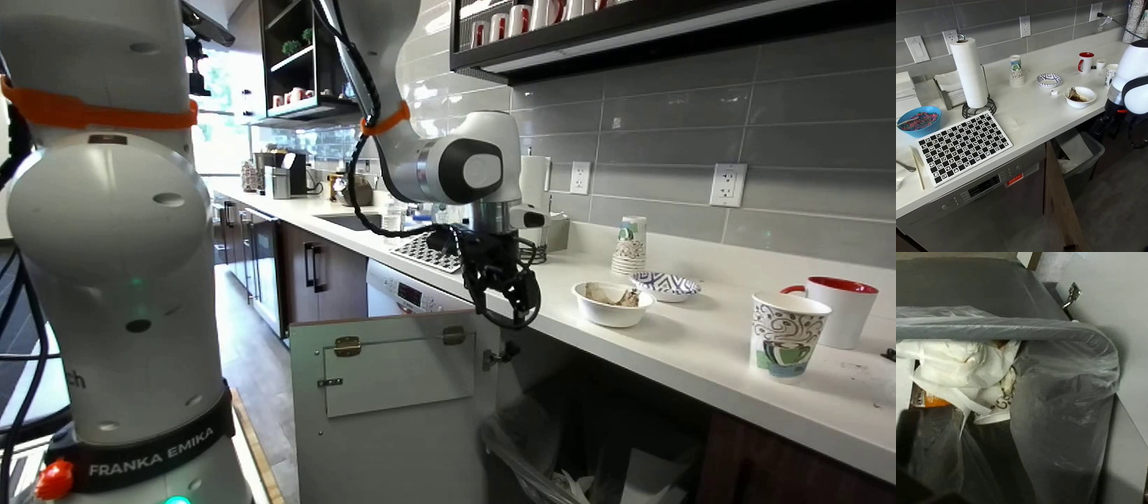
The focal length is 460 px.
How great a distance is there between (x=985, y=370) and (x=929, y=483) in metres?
0.197

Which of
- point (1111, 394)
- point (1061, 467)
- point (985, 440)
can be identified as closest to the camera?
point (1111, 394)

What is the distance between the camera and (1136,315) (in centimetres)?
56.8

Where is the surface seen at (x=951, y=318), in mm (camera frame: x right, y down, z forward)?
(-80, -68, 514)

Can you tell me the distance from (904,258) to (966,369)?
0.412 m

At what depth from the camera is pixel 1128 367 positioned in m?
0.541

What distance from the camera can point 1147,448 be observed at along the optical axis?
49.7cm

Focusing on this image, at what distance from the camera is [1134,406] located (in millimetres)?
505

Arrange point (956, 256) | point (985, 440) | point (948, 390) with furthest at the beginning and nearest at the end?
1. point (956, 256)
2. point (985, 440)
3. point (948, 390)

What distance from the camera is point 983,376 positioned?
73.0cm

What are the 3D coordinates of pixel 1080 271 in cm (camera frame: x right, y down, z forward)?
(10.1, -18.8, 83.3)

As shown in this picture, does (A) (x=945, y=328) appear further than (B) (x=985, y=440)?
No

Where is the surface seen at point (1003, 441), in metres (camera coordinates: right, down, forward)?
(-0.034, 0.110, 0.802)

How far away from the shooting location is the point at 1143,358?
0.513 meters

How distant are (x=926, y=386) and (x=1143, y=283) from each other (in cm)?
34.3

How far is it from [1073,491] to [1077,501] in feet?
0.045

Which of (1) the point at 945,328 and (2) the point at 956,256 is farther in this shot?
(2) the point at 956,256

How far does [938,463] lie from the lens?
28.85 inches

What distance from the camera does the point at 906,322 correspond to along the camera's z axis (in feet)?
1.635

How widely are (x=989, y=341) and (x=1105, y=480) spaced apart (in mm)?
290

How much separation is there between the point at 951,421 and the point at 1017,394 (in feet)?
0.621

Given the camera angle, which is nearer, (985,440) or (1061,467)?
(1061,467)

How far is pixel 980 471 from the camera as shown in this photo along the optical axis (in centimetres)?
73.0
